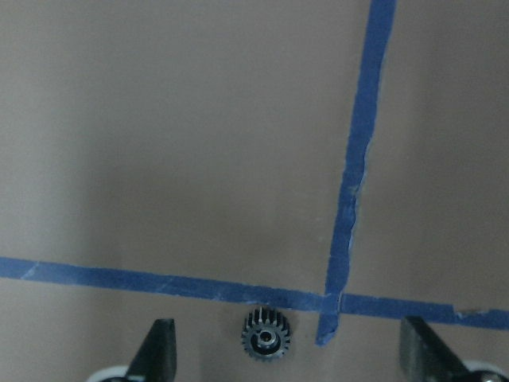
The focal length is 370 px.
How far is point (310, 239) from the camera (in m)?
0.164
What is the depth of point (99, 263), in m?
0.170
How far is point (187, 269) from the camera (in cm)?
16.9
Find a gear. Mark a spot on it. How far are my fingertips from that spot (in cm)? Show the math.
Where the fingertips would meet: pixel (285, 324), depth ≈ 16.0 cm
Gear: pixel (266, 332), depth ≈ 16.7 cm
Ahead = object depth - fingertip depth = 16.7 - 16.0 = 0.7 cm
Right of the fingertips ≈ -0.8 cm
Down from the fingertips ≈ 0.6 cm
Straight-line distance = sqrt(ahead^2 + right^2 + down^2) = sqrt(0.7^2 + (-0.8)^2 + 0.6^2) = 1.2 cm
